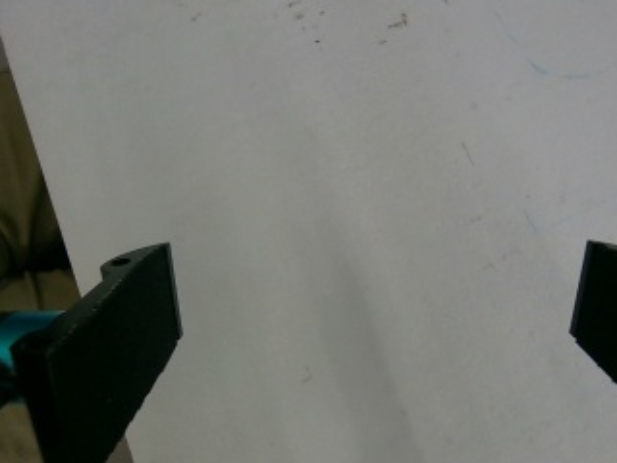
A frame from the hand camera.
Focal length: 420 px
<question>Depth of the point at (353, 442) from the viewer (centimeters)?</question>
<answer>21.6 centimeters</answer>
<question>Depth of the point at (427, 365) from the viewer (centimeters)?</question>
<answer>22.2 centimeters</answer>
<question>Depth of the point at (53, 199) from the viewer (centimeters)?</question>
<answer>25.6 centimeters</answer>
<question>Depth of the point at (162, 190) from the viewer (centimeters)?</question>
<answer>25.2 centimeters</answer>
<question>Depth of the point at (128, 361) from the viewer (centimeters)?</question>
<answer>8.0 centimeters</answer>
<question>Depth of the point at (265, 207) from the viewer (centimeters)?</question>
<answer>24.6 centimeters</answer>
